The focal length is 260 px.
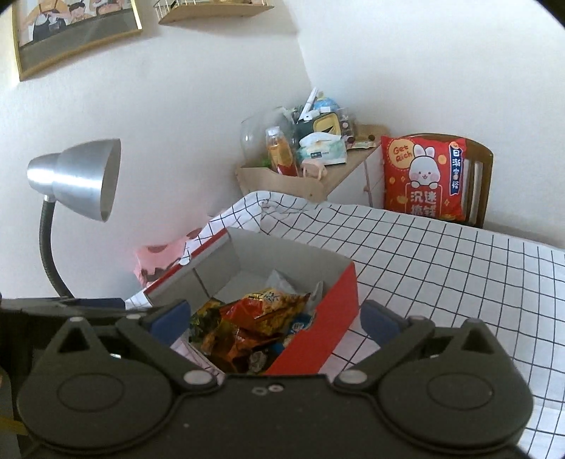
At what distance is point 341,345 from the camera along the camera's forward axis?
1.163ft

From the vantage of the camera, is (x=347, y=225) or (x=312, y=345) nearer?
(x=312, y=345)

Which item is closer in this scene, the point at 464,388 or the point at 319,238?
the point at 464,388

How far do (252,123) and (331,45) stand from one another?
598 mm

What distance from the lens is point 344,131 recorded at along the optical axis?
1.015 meters

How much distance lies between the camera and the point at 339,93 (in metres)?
1.050

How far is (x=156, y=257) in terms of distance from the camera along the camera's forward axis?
0.671 m

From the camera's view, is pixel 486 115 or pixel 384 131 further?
pixel 384 131

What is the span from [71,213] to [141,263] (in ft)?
0.788

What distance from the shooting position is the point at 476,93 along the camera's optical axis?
658 mm

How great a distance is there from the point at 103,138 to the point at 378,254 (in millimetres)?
721

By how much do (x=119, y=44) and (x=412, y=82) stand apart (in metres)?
1.048

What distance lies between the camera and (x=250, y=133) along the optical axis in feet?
2.566

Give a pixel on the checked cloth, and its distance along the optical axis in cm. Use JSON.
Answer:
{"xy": [441, 268], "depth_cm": 40.0}

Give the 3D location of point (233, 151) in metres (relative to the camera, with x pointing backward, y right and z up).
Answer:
(-0.866, -0.153, 0.309)

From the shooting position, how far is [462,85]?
0.681m

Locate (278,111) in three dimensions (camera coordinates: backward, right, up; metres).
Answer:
(-0.827, 0.002, 0.443)

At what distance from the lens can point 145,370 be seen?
54mm
